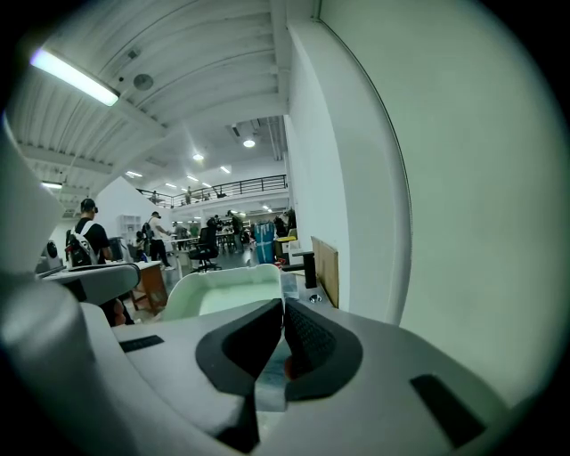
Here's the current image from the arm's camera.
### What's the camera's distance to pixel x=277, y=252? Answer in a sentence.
Looking through the camera, pixel x=277, y=252 is about 318.9 cm away.

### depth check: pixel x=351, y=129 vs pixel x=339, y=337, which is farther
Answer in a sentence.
Checking pixel x=351, y=129 against pixel x=339, y=337, the farther from the camera turns out to be pixel x=351, y=129.

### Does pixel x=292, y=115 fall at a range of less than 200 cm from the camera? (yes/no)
yes

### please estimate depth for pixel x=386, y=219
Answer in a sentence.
The estimated depth of pixel x=386, y=219 from the camera is 34.9 cm.

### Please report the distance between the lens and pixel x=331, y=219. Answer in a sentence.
Relative to the camera, pixel x=331, y=219 sits at a depth of 52.0 cm.

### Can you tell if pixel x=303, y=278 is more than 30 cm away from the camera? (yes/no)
yes

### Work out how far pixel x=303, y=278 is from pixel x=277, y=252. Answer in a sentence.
As the crow flies, pixel x=303, y=278 to pixel x=277, y=252 is 247.5 cm.

